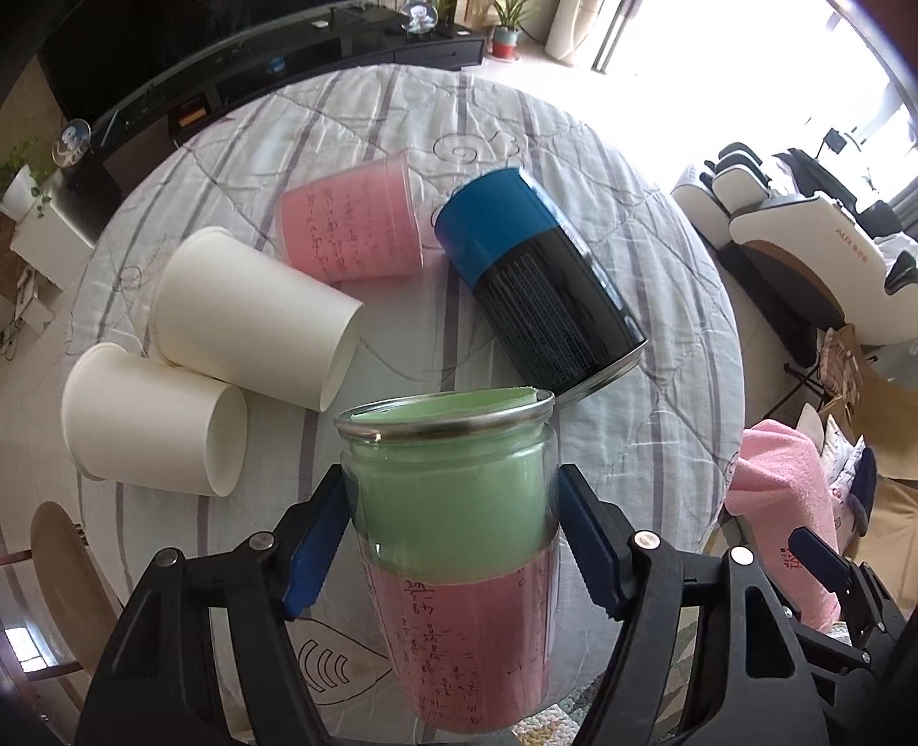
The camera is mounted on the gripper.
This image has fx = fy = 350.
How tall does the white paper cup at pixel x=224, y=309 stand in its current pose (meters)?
0.07 m
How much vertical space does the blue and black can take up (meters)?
0.06 m
